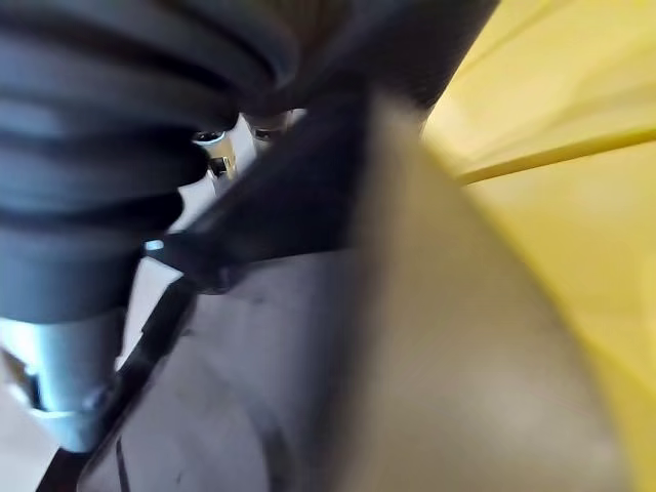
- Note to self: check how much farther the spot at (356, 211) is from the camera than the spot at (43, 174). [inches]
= 1.5
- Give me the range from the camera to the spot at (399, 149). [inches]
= 4.1
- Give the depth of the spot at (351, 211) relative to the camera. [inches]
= 4.7
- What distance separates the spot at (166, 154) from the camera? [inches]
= 3.4
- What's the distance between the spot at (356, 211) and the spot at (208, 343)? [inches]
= 4.4
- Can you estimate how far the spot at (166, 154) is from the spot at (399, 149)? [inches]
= 2.7
